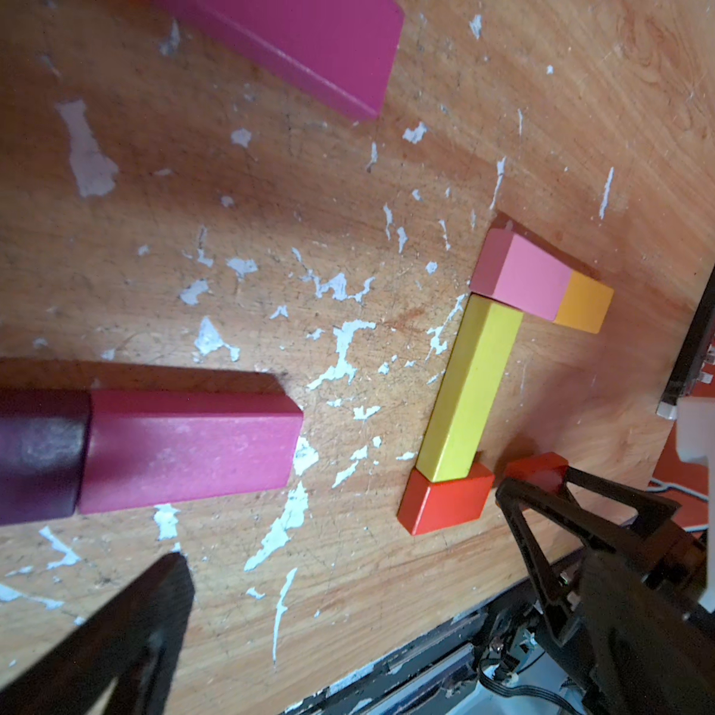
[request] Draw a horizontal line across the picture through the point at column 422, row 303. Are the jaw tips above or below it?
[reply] In the picture, the jaw tips are below the point at column 422, row 303.
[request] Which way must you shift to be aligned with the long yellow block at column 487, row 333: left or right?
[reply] Right.
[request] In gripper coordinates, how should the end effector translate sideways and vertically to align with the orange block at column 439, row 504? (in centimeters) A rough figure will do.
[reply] The gripper should go 3 centimeters right and 8 centimeters down.
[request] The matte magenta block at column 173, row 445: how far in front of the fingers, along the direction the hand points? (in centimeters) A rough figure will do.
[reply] Approx. 3 centimeters.
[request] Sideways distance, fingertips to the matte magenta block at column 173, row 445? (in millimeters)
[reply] Left: 60 millimeters.
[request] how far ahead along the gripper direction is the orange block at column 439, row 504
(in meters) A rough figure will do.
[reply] Approx. 0.09 meters.
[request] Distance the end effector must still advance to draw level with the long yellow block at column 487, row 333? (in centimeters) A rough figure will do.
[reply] Approx. 11 centimeters.
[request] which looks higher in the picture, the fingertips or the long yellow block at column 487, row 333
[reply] In the picture, the long yellow block at column 487, row 333 appears higher than the fingertips.
